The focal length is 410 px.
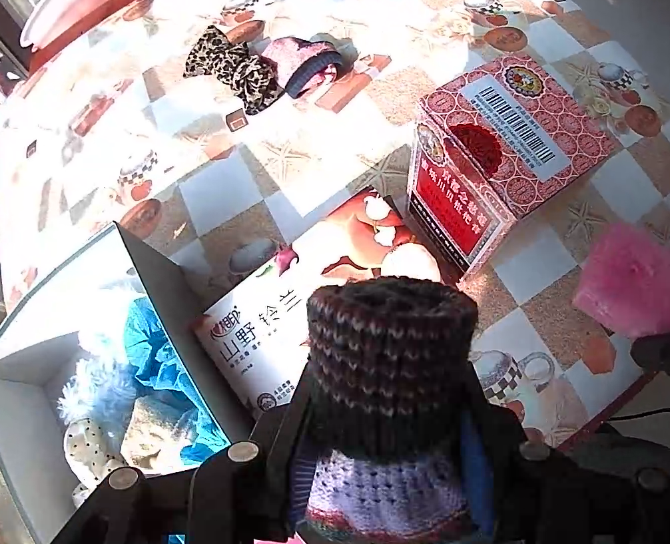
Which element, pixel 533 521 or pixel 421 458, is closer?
pixel 533 521

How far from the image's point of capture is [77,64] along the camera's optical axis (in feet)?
1.46

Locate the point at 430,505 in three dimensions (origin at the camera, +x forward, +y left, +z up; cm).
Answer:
(8.4, -2.1, -5.6)

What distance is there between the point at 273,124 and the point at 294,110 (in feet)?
0.08

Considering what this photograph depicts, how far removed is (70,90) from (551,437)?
66.8cm

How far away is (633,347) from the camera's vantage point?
150 mm

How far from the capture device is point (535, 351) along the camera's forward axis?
0.28 metres

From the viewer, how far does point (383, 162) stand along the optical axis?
1.126 feet

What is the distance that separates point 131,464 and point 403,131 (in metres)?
0.35

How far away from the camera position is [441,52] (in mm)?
373

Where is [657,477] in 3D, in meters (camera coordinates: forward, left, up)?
(0.056, -0.063, -0.043)

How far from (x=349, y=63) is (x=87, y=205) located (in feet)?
1.02

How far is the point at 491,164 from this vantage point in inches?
6.64

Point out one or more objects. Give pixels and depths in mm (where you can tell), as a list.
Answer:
- flowered box [298, 310]
- leopard-print cloth [228, 67]: 331 mm
- open white box [64, 343]: 312 mm
- red patterned carton [504, 150]: 169 mm
- knitted sock [391, 370]: 80 mm

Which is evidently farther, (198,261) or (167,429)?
(198,261)

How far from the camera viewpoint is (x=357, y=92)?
14.52 inches

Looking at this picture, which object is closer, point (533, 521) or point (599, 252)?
point (533, 521)

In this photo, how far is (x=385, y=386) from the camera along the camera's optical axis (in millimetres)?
81
